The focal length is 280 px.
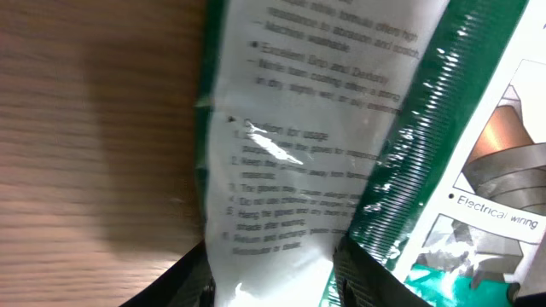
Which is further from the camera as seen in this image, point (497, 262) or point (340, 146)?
point (497, 262)

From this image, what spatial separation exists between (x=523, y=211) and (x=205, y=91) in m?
0.123

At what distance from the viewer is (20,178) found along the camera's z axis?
0.246ft

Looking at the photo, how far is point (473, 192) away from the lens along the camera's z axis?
10.3cm

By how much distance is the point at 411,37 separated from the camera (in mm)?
80

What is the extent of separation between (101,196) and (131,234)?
0.015 m

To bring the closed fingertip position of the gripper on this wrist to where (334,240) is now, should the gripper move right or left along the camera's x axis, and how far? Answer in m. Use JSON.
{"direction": "right", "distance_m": 0.023}

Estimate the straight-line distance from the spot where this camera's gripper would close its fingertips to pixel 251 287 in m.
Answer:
0.016

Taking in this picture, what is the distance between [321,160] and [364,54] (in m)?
0.035

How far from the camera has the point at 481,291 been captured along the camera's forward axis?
4.42 inches

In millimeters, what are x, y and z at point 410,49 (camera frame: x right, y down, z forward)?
(40, -31, 82)

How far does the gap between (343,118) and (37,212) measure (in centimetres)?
9.5

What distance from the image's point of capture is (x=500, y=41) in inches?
3.18

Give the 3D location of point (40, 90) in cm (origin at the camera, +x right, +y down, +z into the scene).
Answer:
(-5.9, -1.6, 6.9)

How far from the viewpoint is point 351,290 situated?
76 mm

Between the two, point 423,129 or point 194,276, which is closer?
point 194,276

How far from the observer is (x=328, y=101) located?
0.280 ft

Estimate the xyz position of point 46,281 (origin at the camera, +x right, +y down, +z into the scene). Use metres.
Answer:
(-0.072, 0.040, 0.087)

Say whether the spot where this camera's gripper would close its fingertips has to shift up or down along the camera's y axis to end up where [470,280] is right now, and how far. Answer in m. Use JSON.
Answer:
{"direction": "down", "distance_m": 0.019}

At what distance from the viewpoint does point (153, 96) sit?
0.075 m

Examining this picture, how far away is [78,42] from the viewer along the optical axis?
0.067 m

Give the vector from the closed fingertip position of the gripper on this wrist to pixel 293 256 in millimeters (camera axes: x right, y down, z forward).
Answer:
(8, 2, 2)

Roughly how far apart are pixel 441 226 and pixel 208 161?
0.091 metres

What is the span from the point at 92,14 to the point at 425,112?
0.327 feet

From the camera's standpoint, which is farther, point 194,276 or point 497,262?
point 497,262
